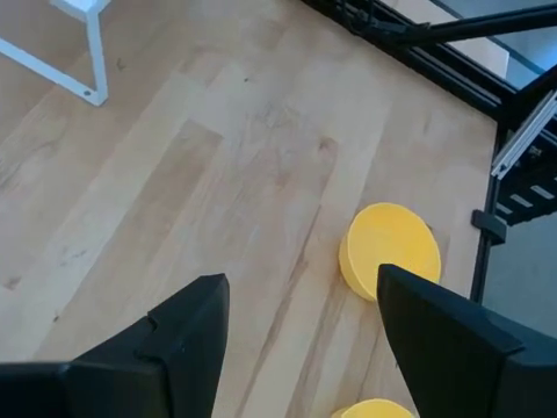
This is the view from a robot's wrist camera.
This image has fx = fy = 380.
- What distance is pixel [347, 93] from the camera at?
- 542 mm.
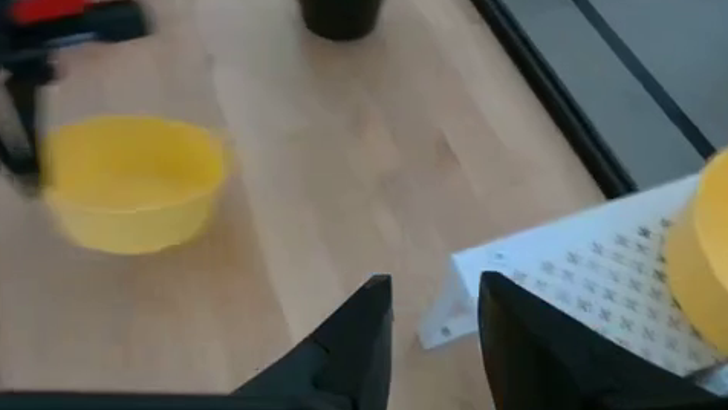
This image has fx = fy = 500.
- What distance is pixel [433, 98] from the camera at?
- 482 mm.
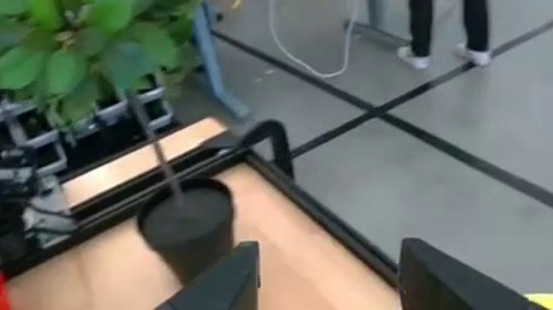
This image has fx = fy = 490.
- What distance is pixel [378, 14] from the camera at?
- 3170 mm.
